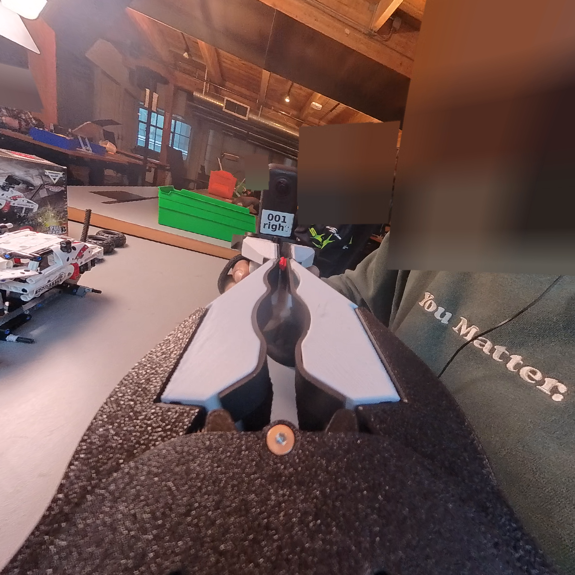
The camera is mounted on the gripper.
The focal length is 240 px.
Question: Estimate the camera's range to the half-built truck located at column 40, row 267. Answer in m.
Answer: 0.27

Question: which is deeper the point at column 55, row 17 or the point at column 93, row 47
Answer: point at column 93, row 47

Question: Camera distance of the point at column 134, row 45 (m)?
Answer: 3.97

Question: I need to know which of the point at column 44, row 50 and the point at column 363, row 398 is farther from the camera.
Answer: point at column 44, row 50

